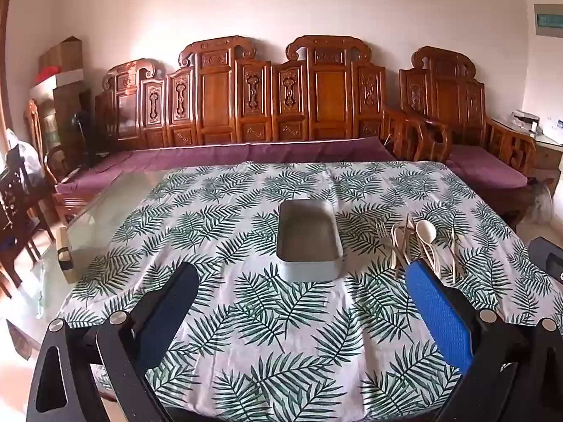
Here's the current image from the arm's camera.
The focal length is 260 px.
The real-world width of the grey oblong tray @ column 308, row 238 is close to 0.138 meters.
